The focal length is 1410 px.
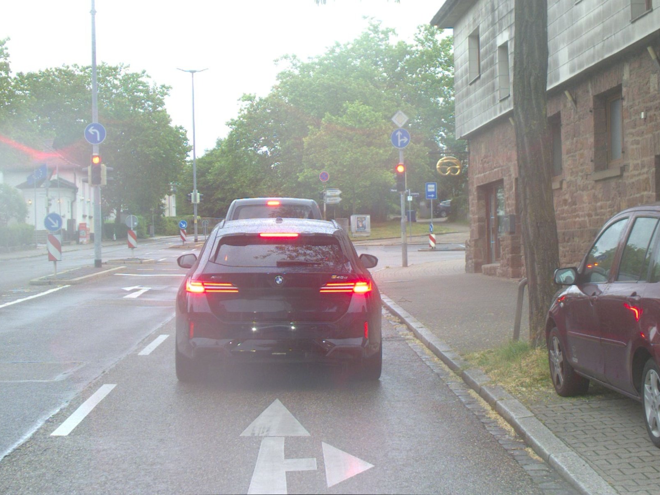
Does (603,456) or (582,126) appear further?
(582,126)

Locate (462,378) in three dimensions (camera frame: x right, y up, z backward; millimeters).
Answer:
(1238, -1216, -13284)

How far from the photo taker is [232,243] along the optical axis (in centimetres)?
1219

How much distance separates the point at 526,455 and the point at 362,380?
316 cm

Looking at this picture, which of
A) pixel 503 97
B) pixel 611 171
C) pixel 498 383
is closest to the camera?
pixel 498 383

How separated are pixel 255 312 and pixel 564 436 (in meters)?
3.59

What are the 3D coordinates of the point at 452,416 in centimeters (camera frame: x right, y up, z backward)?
(94, -128, -1083)

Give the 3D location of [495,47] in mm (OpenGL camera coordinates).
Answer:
(3544, 4263, -30388)

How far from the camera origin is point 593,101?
75.8ft

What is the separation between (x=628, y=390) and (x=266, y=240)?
3783 mm

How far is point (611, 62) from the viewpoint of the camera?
21.1 metres

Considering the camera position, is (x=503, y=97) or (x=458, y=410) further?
(x=503, y=97)

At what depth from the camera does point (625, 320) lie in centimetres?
826

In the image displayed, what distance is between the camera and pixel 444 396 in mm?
12049

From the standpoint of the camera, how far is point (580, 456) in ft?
28.5

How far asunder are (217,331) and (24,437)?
2.79 m

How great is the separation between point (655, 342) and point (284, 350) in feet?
14.7

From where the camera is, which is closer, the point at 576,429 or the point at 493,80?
the point at 576,429

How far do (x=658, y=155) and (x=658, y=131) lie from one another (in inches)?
13.0

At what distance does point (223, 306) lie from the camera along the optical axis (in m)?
12.2

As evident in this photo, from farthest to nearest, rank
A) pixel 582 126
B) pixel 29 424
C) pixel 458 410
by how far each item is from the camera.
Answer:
pixel 582 126, pixel 458 410, pixel 29 424

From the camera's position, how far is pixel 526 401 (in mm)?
10897

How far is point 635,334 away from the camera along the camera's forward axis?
8348 millimetres
